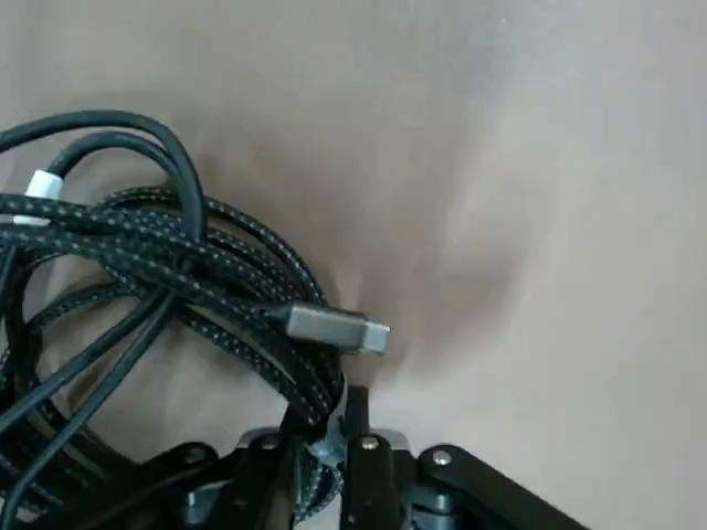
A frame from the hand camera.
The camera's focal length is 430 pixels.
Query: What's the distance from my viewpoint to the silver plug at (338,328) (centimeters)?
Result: 11.4 cm
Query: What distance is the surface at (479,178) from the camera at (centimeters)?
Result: 13.8 cm
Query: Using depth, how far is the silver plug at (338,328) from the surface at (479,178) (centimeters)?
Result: 6.8 cm
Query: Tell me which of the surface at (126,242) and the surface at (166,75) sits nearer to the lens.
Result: The surface at (126,242)
